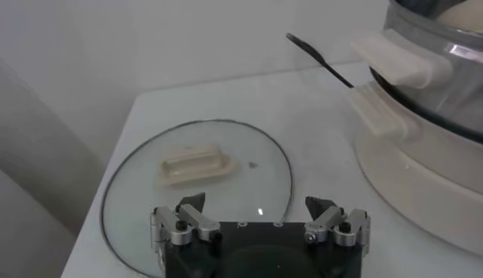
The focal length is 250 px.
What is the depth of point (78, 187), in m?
0.746
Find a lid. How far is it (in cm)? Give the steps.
Pixel: (249, 193)
Endpoints: (102, 230), (282, 149)
Size in pixels = sqrt((282 - 102)^2 + (230 - 149)^2) = 197 px
Actual size ≈ 27.9 cm
Depth = focal length * actual size / size in pixels = 250 * 27.9 / 197 = 35.4 cm
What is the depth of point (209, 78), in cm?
58.1
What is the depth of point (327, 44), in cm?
56.3
